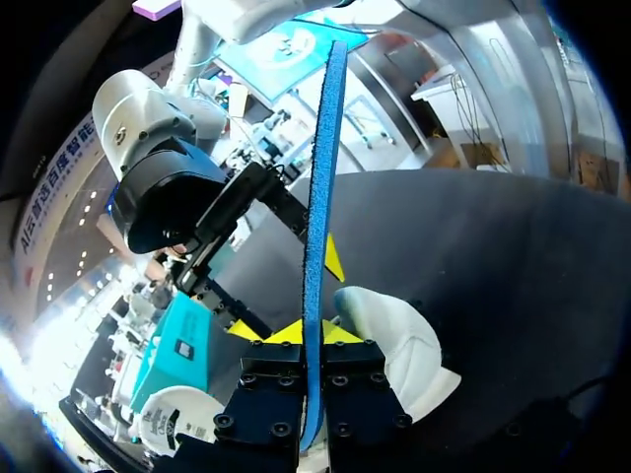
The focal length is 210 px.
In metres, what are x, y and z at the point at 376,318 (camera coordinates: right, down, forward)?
(0.032, 0.039, 0.098)

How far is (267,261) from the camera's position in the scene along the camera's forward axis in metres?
0.57

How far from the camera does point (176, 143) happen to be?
4.86 inches

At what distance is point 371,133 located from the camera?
287.9 centimetres

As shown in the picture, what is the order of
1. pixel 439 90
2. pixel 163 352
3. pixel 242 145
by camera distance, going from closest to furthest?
pixel 163 352, pixel 439 90, pixel 242 145

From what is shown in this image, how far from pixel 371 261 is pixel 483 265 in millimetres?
159

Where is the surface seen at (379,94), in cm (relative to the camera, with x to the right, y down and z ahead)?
(57.4, -130.0, 144.1)

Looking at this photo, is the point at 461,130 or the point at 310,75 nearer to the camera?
the point at 461,130

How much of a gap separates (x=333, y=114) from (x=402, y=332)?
10.5cm

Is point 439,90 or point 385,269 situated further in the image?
point 439,90

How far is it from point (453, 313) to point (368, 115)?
285.2cm

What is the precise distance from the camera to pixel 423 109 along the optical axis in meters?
1.49

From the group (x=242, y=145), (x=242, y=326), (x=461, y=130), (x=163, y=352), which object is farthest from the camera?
(x=242, y=145)

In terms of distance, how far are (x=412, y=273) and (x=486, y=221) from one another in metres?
0.12

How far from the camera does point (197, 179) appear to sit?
109 mm

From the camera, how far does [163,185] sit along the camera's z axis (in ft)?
0.28

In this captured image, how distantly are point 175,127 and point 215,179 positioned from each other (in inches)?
3.26

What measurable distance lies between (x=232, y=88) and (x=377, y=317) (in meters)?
5.83

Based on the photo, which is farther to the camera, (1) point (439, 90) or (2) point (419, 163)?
(2) point (419, 163)

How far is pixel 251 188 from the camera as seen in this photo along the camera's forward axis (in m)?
0.14

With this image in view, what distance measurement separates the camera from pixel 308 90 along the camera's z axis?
3.06 m

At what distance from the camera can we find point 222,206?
0.14m

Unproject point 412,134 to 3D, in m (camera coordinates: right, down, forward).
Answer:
(0.959, -1.041, 1.677)
